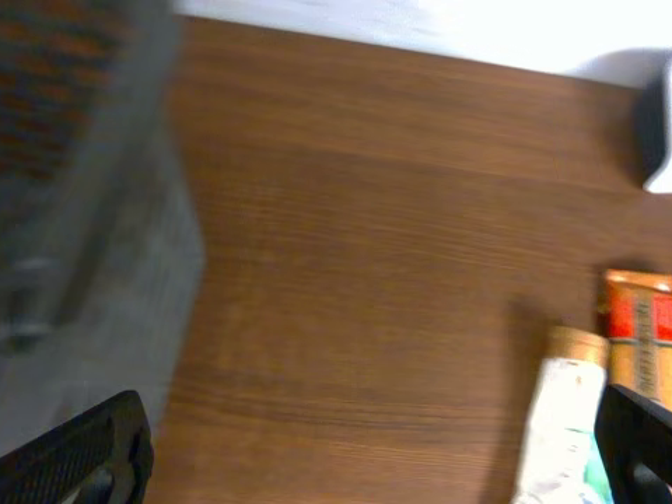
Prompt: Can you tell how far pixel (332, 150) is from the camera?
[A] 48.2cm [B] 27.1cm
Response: [A] 48.2cm

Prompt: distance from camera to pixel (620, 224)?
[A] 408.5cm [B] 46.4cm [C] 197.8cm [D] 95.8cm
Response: [B] 46.4cm

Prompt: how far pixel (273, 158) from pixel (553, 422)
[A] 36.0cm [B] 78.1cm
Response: [A] 36.0cm

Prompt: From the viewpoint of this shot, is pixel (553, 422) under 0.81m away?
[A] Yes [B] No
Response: [A] Yes

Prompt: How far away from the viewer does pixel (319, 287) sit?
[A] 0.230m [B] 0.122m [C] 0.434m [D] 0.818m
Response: [C] 0.434m

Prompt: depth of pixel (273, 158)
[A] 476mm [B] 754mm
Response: [A] 476mm

